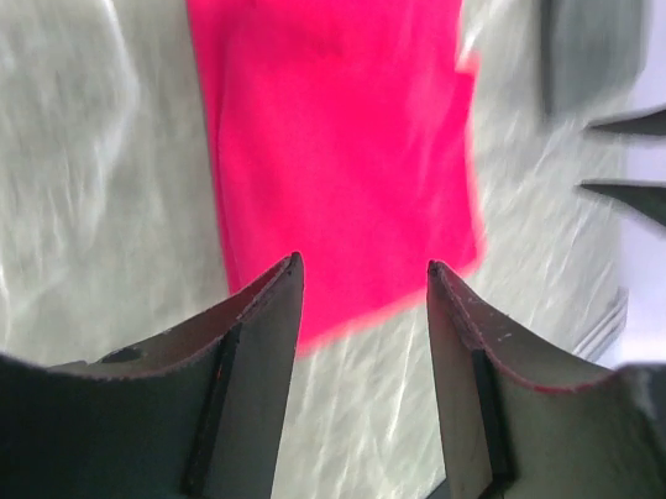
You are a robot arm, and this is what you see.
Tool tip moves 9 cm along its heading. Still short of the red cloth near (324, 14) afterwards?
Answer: Yes
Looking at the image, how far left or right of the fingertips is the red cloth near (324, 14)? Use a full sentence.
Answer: The lateral move that lines the hand up with the red cloth near (324, 14) is 3.1 cm to the left.
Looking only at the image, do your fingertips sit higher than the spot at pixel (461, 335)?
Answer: Yes.
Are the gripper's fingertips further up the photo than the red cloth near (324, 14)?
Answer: No.
